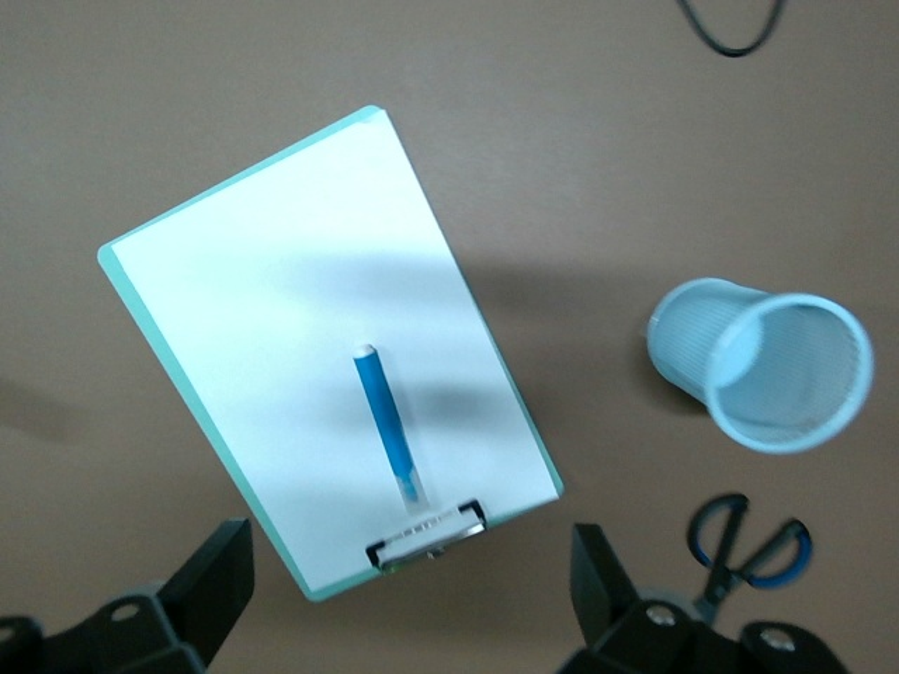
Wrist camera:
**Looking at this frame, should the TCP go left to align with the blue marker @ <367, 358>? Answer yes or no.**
yes

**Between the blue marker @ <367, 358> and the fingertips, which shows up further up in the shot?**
the blue marker @ <367, 358>

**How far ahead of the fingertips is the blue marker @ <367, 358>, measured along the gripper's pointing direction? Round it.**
~22 cm

